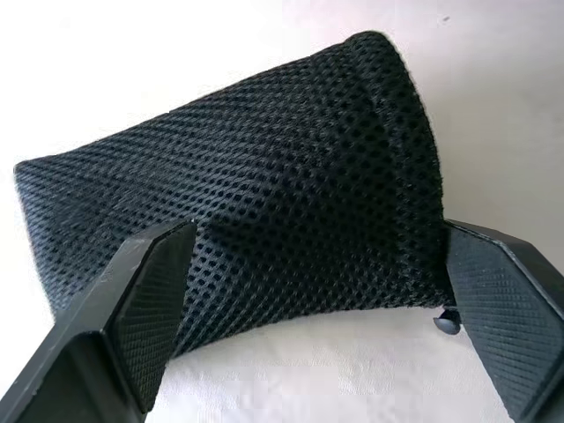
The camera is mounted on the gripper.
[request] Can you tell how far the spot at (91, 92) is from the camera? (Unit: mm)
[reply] 175
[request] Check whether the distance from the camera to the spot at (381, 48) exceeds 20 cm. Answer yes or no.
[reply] No.
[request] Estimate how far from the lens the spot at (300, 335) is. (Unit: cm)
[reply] 11.7
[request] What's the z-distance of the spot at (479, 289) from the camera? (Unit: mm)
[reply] 76
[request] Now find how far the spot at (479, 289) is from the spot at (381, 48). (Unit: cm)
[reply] 6.9
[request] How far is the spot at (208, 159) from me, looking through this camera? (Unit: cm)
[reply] 10.5
